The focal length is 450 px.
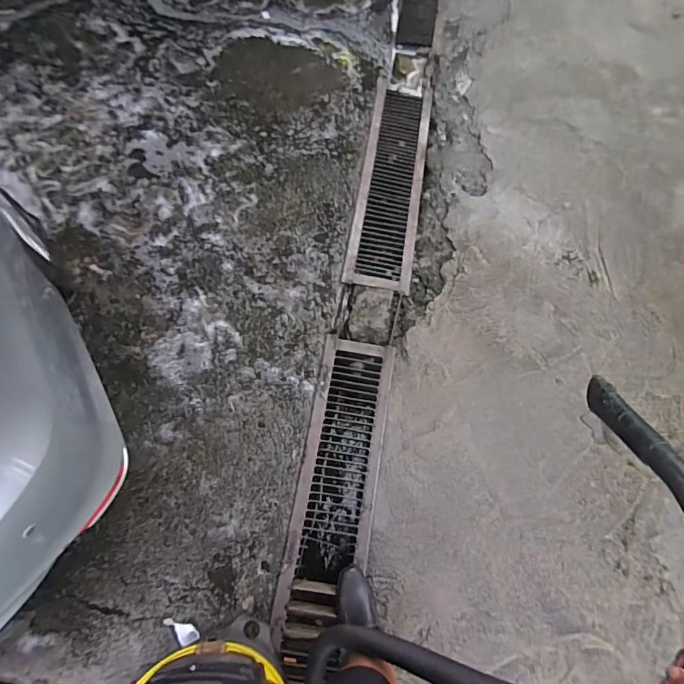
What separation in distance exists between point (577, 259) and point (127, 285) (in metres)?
1.61

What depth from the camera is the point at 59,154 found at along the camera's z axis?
1852 mm

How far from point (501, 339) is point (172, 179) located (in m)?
1.38

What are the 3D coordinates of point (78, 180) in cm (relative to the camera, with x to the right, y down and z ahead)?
(-99.7, -61.3, 181.6)

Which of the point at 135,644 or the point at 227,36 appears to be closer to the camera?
the point at 135,644

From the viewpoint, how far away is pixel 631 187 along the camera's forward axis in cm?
174.3

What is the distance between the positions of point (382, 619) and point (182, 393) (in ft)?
2.92

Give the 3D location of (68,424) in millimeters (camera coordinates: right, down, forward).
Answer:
(-484, 150, 833)

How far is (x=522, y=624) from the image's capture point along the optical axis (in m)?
1.16

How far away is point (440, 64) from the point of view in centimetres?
209.6

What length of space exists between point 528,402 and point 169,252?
1.35m

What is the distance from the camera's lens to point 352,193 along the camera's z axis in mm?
1791

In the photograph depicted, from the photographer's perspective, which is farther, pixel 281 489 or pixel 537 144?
pixel 537 144

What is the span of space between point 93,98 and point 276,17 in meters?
0.91

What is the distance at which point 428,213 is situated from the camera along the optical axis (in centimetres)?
176.4

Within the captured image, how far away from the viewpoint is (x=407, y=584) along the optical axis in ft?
3.99

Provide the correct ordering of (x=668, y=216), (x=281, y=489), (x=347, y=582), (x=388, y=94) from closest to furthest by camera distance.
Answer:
(x=347, y=582) → (x=281, y=489) → (x=668, y=216) → (x=388, y=94)

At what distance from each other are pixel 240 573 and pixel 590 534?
40.02 inches

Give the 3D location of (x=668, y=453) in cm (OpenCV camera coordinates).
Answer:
(35.9, 12.2, 46.3)

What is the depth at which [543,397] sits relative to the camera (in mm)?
1413

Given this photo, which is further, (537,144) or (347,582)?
(537,144)

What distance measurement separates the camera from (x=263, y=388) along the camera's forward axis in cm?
145.7

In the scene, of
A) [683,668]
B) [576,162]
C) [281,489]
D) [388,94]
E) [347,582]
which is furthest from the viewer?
[388,94]
